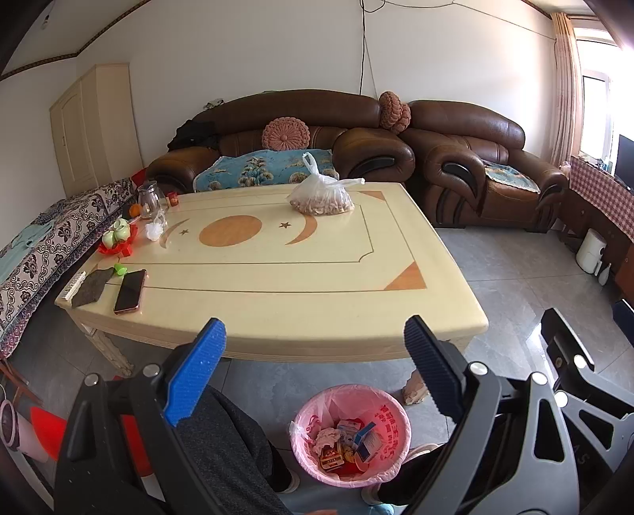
I want to know how far the surface at (x=193, y=291) is from the cream coffee table @ (x=277, y=277). Use inches. No need to be exact. -> roughly 8 inches
Measure the crumpled white scrap @ (x=153, y=229) to the pink-lined trash bin @ (x=351, y=433), straight line. Use inches. No need to be exact. -> Looks like 35 inches.
I want to know how far the pink-lined trash bin @ (x=351, y=433) is from the camera. Use inches. No need to be exact. -> The depth is 22 inches.
Which is the closer of the two, the crumpled white scrap @ (x=153, y=229) or the phone @ (x=130, y=292)? -> The phone, by the look of it.
I'd like to know which is nearer the camera: the surface at (x=496, y=223) or the cream coffee table @ (x=277, y=277). -> The cream coffee table @ (x=277, y=277), it seems.
Could you check if the surface at (x=454, y=226) is closer to the camera than 30 inches? -> no
Range to the surface at (x=193, y=291)? Use inches. No need to be exact. -> About 20 inches from the camera.
how far away is the surface at (x=277, y=380) from the camera in this shot
Use inches. No need to be exact. -> Depth: 31 inches.
